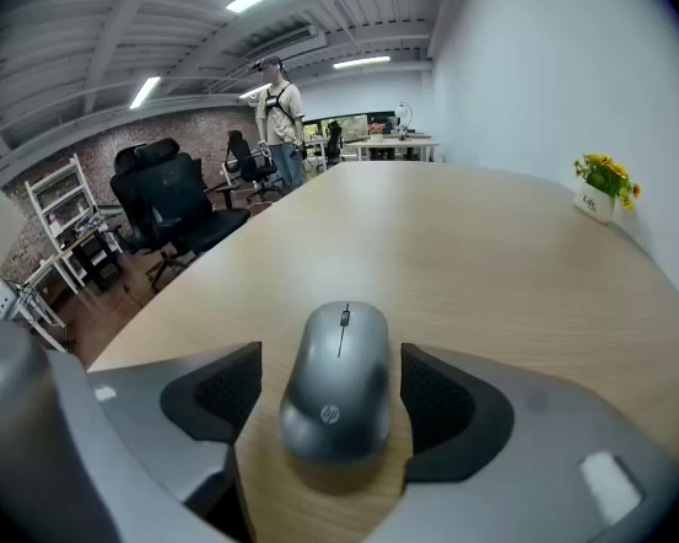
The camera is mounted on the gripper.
Which object has the greater depth, the grey computer mouse at pixel column 337, row 376 or the pale wooden table at pixel column 469, row 246? Tell me briefly.
The pale wooden table is further.

please estimate depth for the surface at column 378, row 95
Tell me briefly.
I'd estimate 3855 mm.

What's the distance to the surface at column 174, row 286 from the camera position? Tell me briefly.
Looks like 218 mm.

Depth comparison between the surface at column 238, row 160 and the surface at column 176, row 324: which is farther? Tell me briefly.
I think the surface at column 238, row 160.

depth check: the surface at column 199, row 227 beyond the surface at column 472, row 328?
yes

The surface at column 176, row 324 and the pale wooden table at pixel column 469, row 246: distance? Tell me briefly.
Roughly 371 mm.

